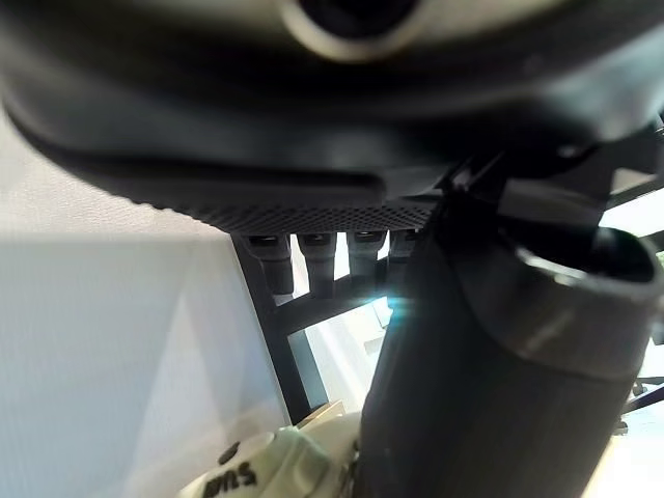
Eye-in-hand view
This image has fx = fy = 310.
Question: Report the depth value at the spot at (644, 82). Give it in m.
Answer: 0.045 metres

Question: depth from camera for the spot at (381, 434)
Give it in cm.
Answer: 7.7 centimetres

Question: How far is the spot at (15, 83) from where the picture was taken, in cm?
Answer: 4.5 centimetres

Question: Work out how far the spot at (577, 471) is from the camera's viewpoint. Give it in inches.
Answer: 2.5 inches

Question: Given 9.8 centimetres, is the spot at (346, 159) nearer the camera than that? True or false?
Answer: true

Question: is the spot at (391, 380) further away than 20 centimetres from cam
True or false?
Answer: false

